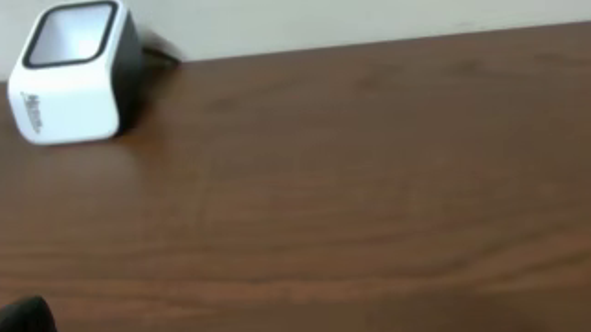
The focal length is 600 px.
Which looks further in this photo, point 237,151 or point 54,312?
point 237,151

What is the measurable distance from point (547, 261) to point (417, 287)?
7.2 cm

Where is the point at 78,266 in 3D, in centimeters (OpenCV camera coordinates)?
(-13.1, 6.1, 38.0)

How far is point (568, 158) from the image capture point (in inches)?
15.06

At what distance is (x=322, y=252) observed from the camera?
13.83 inches

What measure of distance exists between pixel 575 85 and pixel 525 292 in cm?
23.4

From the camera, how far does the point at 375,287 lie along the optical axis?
32.0 centimetres

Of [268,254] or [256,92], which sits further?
[256,92]

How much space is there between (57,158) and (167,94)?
4.57 inches

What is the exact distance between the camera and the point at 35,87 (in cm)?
48.6

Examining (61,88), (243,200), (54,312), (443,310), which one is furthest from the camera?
(61,88)

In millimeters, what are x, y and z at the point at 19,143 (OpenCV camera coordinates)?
(-232, -20, 528)

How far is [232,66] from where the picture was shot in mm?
596

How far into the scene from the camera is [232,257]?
361mm

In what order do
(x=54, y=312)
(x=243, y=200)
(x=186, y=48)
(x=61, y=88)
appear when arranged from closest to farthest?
(x=54, y=312) < (x=243, y=200) < (x=61, y=88) < (x=186, y=48)

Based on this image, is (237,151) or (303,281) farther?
(237,151)

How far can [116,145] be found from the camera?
1.642 feet

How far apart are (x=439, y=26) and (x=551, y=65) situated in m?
0.12

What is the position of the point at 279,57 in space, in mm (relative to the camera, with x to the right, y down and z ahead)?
(-14, -109, 595)

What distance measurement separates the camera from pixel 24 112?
498mm

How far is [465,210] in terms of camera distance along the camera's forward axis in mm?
359

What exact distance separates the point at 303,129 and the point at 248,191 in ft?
0.27

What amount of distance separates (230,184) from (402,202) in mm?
125
